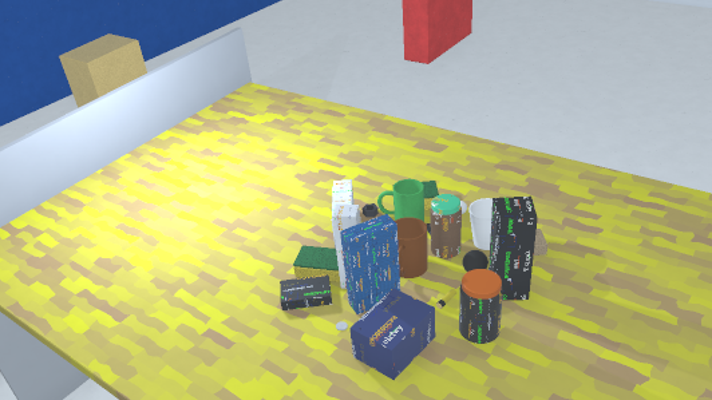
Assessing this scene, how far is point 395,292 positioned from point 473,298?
0.483ft

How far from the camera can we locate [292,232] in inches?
59.69

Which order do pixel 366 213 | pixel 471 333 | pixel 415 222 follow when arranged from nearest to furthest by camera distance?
pixel 471 333
pixel 415 222
pixel 366 213

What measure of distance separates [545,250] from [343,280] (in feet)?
1.370

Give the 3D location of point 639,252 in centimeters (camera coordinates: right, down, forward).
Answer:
(56.5, 10.7, 136.4)

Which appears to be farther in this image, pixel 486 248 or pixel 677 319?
pixel 486 248

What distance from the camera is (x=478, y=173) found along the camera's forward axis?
1655 mm

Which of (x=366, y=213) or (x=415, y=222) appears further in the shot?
(x=366, y=213)

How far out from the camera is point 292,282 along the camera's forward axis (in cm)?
133.1

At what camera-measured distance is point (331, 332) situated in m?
1.239

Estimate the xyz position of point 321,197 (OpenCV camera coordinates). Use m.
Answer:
(-0.085, -0.006, 1.626)

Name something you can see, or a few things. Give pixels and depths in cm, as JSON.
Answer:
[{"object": "box", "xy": [513, 244], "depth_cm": 119.9}, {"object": "jar", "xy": [446, 226], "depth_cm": 133.9}]

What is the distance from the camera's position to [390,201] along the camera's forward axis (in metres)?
1.587

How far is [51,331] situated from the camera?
1.299 m

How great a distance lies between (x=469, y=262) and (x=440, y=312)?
122mm

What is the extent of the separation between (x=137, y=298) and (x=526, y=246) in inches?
31.42

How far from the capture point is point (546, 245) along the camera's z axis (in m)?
1.366

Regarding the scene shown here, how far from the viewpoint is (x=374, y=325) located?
3.738 feet
